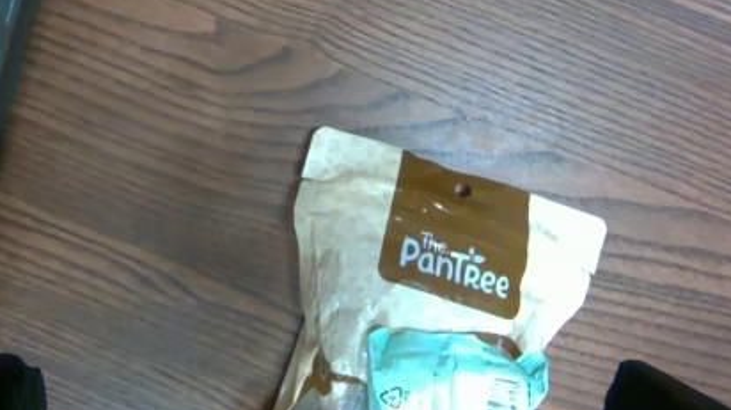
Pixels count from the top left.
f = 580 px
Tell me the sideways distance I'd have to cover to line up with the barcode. 81 mm to the right
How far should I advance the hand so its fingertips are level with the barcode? 106 mm
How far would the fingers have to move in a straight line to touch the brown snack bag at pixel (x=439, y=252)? 173 mm
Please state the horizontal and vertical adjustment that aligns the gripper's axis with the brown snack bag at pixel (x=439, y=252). 57 mm to the right, 68 mm down
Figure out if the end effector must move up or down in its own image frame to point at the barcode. down
